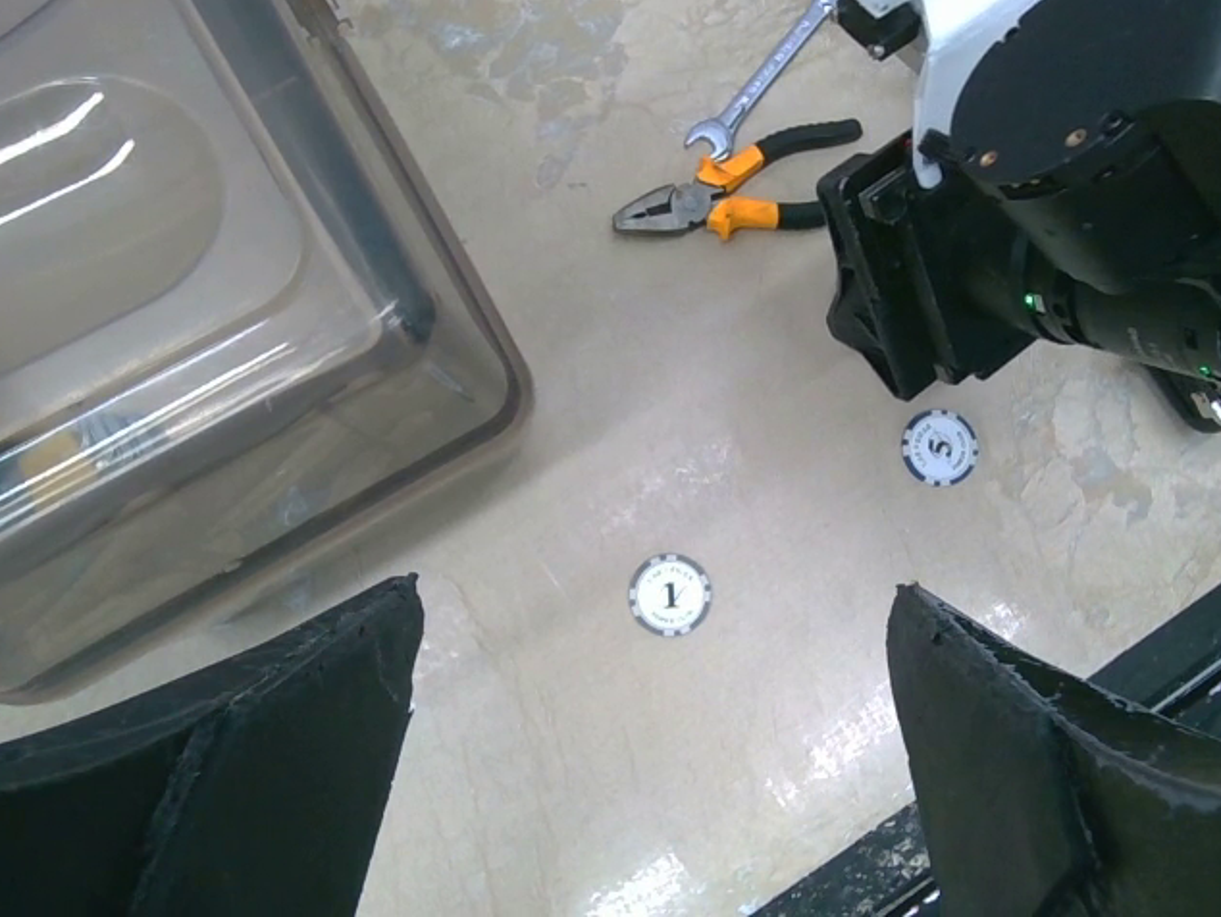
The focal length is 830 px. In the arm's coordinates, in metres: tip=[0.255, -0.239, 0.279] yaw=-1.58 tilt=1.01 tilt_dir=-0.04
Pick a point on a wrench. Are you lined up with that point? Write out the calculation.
Wrench: at (767, 79)
Where the gripper would land if lowered vertically: (649, 598)
Offset right in the image ≈ 0.060 m
Offset up in the image ≈ 0.277 m
Image right, in the arm's axes = (cos(yaw), sin(yaw)) = (cos(-1.58), sin(-1.58)) = (-0.009, -1.000)
Image up, in the arm's axes = (-sin(yaw), cos(yaw)) = (1.000, -0.009)
Move = offset right · image right + offset up · image up = 0.060 · (-0.009, -1.000) + 0.277 · (1.000, -0.009) = (0.276, -0.062) m
Goal = tip + move = (0.255, -0.239) + (0.276, -0.062) = (0.531, -0.301) m
Distance to move = √(0.276² + (-0.062)²) = 0.283 m
Lined up (within 0.02 m)? 0.283 ≥ 0.02, so no
